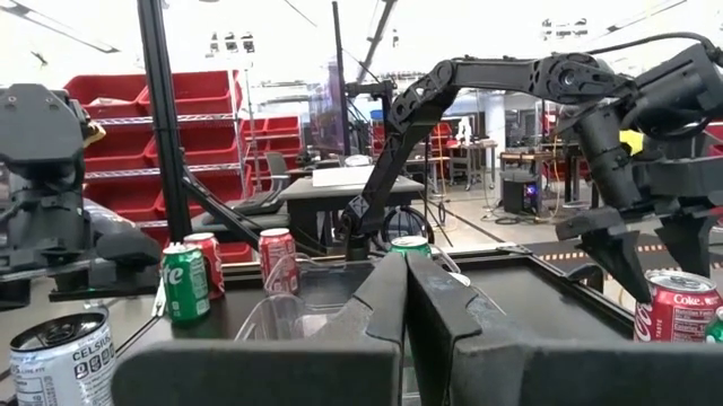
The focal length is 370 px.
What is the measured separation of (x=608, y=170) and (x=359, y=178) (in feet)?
3.02

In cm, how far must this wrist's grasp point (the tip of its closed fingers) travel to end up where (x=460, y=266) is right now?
72.7

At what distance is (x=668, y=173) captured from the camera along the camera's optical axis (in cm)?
35.1

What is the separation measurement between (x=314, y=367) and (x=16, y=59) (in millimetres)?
3856

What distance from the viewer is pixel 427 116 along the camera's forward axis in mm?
606

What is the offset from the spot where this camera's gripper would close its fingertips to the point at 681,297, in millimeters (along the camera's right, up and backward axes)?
(288, -69, -233)

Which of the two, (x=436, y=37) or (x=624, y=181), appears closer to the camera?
(x=624, y=181)

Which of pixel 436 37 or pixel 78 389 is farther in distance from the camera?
pixel 436 37

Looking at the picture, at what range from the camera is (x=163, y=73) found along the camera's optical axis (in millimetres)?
724

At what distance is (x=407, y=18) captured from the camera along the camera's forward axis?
4601 mm

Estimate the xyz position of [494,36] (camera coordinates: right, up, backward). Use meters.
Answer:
(1.697, 2.250, -4.827)

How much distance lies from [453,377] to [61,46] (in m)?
4.07

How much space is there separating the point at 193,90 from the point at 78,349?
8.477 ft

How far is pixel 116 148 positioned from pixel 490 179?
183.56 inches

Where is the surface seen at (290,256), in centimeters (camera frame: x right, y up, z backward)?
(-14.5, -9.8, -69.8)

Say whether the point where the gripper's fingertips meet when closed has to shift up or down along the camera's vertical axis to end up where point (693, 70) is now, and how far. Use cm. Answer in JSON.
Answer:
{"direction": "up", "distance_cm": 14.8}

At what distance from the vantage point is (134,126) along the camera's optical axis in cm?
234.3

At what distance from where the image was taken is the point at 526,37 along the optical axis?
488.8 centimetres

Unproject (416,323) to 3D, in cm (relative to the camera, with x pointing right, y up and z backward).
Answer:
(1.1, -2.7, -8.4)

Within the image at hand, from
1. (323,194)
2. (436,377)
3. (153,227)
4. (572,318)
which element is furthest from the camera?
(153,227)

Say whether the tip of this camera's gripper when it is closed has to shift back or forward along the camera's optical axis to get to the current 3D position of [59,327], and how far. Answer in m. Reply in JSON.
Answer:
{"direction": "forward", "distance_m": 0.156}

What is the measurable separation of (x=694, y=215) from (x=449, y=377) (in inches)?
18.32

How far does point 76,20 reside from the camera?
9.827ft

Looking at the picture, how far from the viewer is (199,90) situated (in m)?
2.48

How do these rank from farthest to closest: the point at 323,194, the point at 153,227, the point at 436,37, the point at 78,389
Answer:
1. the point at 436,37
2. the point at 153,227
3. the point at 323,194
4. the point at 78,389

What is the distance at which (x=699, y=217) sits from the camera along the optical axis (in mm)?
382

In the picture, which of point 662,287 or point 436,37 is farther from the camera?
point 436,37
